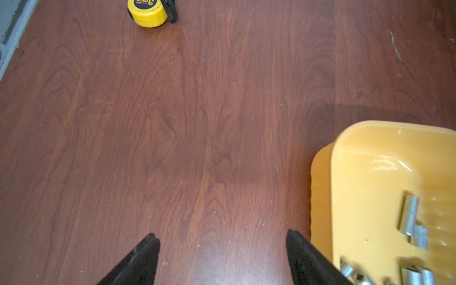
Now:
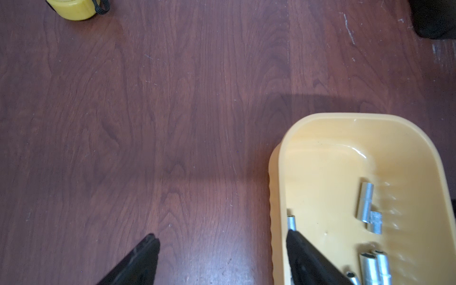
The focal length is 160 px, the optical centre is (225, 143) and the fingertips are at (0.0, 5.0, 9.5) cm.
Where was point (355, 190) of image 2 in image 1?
[398, 202]
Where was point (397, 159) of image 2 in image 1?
[448, 174]
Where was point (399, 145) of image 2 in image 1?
[452, 160]
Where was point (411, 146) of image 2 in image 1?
out of view
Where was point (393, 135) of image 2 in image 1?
[444, 149]
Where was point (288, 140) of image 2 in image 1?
[339, 144]
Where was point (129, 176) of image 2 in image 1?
[181, 163]
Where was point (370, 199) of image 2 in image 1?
[415, 212]
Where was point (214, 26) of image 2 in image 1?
[264, 38]
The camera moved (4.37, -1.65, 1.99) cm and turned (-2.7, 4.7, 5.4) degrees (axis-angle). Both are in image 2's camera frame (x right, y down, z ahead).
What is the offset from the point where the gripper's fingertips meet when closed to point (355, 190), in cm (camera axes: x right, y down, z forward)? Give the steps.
Match in image 1: (398, 202)
Lens distortion: small
With the camera's turn undone = (398, 202) rotated by (2.7, -4.7, -5.4) degrees = (374, 175)
Parallax in x = 374 − 355 = 19 px
Pixels from centre = 374 − 225 = 149 px
Depth = (focal length × move right − pixels from centre × move ahead) ÷ parallax = (160 × 4.37 − 149 × 1.99) ÷ 19 = (699.2 − 296.51) ÷ 19 = 402.69 ÷ 19 = 21.2 cm
Right of the camera ≈ 17.3 cm
Down from the camera ≈ 5.7 cm
Offset = (right, down, depth) − fingertips = (17.3, 5.7, 21.2) − (0.0, 5.0, 9.5) = (17.3, 0.7, 11.7) cm
Between the fingers? no
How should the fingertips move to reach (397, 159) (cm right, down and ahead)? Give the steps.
Match in image 1: (448, 174)
Lens distortion: small
With the camera's turn undone = (448, 174) rotated by (2.7, -4.7, -5.4) degrees = (414, 145)
Parallax in x = 414 − 397 = 17 px
Pixels from centre = 414 − 225 = 189 px
Depth = (focal length × move right − pixels from centre × move ahead) ÷ parallax = (160 × 4.37 − 189 × 1.99) ÷ 17 = (699.2 − 376.11) ÷ 17 = 323.09 ÷ 17 = 19.0 cm
Right of the camera ≈ 20.5 cm
Down from the camera ≈ 1.7 cm
Offset = (right, down, depth) − fingertips = (20.5, 1.7, 19.0) − (0.0, 5.0, 9.5) = (20.5, -3.3, 9.5) cm
Between the fingers? no
